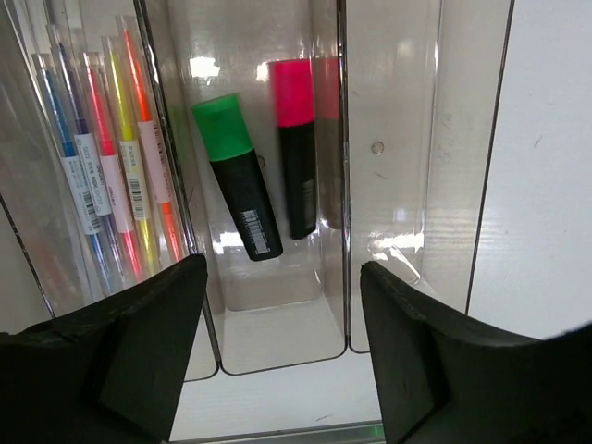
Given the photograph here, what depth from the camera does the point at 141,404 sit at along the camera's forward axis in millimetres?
90

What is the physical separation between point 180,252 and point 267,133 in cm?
9.7

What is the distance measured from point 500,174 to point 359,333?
0.153 meters

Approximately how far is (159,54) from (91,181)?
0.083 m

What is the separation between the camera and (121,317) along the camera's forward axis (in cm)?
8.3

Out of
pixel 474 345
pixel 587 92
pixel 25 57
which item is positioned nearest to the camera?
pixel 474 345

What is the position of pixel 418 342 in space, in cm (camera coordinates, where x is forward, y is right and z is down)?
(8.0, 2.7, 2.6)

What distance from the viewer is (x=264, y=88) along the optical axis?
21.2cm

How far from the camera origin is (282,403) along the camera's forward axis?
32.3 cm

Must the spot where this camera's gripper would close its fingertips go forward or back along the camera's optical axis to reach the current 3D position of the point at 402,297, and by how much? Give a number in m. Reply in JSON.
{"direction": "back", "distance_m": 0.049}

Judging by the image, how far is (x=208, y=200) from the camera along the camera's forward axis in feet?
0.769

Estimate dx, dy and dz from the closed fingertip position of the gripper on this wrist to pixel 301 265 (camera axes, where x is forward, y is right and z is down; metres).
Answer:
(0.116, 0.010, 0.013)

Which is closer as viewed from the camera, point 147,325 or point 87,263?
point 147,325

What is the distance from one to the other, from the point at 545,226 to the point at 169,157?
285mm

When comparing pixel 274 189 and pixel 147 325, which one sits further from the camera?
pixel 274 189

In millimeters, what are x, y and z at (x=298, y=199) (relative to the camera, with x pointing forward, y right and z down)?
(220, 1, -16)

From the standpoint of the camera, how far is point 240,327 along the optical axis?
26.6cm

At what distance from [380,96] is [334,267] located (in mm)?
122

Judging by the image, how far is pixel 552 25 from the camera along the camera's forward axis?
0.223 metres

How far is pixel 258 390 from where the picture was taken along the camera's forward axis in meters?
0.312

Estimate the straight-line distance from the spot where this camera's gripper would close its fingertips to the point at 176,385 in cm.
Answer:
5.8

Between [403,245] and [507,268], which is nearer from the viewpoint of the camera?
[403,245]

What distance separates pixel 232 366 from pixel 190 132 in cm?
14.4

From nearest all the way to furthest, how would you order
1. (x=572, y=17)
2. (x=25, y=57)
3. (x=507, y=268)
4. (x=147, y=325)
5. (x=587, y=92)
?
(x=147, y=325), (x=25, y=57), (x=572, y=17), (x=587, y=92), (x=507, y=268)

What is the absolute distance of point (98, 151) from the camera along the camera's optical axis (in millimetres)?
206

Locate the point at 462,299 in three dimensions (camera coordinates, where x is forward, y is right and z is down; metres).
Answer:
(0.303, 0.140, 0.062)

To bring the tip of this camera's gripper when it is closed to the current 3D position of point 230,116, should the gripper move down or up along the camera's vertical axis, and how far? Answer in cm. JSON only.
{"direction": "up", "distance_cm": 7.7}
